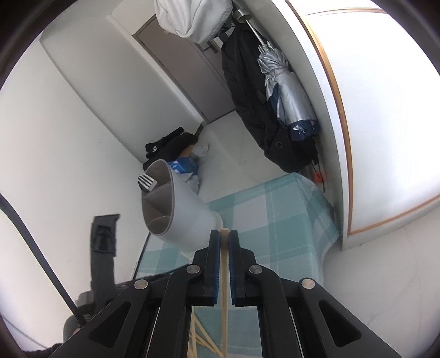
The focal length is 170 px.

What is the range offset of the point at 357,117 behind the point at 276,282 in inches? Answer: approx. 4.5 in
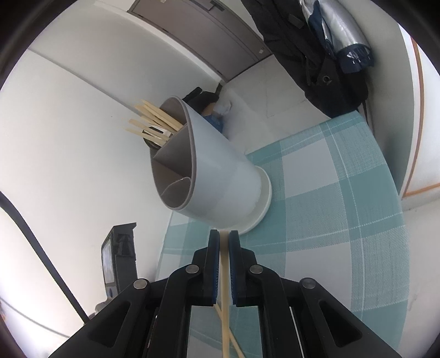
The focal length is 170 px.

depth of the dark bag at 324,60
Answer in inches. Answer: approx. 7.9 in
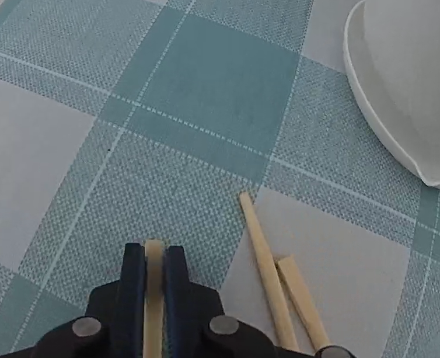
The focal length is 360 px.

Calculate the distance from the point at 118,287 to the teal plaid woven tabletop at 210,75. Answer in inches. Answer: approx. 3.9 in
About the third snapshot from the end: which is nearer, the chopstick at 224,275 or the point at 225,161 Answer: the chopstick at 224,275
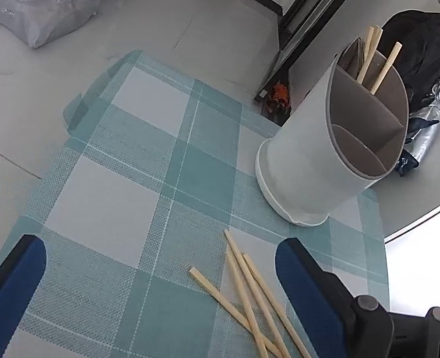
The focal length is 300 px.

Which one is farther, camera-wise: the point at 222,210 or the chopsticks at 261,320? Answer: the point at 222,210
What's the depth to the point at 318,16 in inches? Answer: approx. 35.6 in
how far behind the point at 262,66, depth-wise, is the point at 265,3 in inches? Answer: approx. 28.1 in
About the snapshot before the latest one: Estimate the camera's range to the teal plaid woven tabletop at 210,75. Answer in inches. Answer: approx. 6.1 in
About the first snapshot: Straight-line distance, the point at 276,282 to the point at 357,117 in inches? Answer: approx. 10.2 in
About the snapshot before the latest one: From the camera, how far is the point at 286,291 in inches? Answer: approx. 5.1 in
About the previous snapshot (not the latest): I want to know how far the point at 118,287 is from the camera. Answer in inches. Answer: approx. 3.7 in
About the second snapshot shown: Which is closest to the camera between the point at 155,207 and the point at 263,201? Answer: the point at 263,201
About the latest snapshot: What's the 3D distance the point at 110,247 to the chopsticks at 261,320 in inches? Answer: approx. 5.7 in
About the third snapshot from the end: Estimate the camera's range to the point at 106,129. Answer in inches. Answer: approx. 36.8 in
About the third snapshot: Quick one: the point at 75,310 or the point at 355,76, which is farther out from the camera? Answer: the point at 355,76
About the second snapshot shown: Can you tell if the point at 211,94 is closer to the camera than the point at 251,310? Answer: no
